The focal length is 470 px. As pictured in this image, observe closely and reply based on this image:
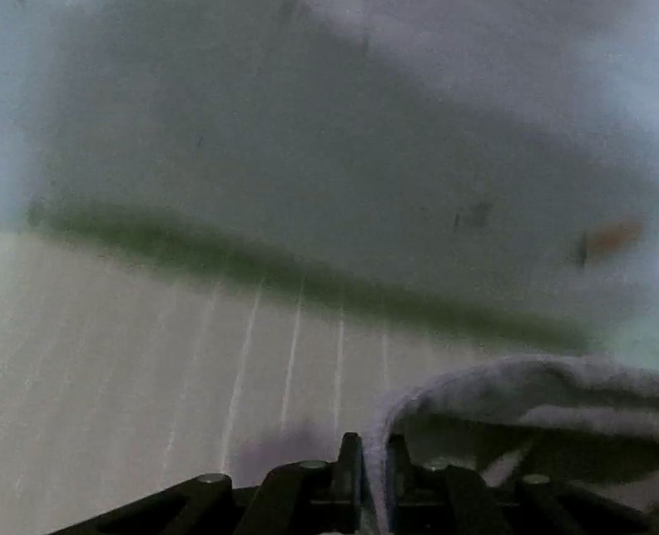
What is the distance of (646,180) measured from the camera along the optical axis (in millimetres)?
298

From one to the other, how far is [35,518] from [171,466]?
4.07 inches

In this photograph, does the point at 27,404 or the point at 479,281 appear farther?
the point at 479,281

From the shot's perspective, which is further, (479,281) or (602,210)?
(479,281)

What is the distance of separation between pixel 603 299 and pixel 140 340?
42.9 centimetres

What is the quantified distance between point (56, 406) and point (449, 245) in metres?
0.337

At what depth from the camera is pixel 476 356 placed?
386 mm

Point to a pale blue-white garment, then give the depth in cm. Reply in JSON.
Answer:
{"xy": [375, 89], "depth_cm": 28.4}

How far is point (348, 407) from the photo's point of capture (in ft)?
1.059

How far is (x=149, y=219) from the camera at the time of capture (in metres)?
0.447

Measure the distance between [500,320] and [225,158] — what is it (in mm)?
295

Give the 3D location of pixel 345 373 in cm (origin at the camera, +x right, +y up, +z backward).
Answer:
(1.2, -8.1, -35.1)

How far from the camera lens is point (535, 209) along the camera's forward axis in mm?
332

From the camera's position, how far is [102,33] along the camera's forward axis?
29.1 centimetres

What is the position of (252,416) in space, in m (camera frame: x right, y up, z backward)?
(-0.055, -0.102, -0.309)

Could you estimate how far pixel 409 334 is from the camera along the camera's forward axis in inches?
15.54

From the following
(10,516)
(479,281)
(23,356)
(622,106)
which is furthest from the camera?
(479,281)

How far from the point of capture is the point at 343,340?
38.1 cm
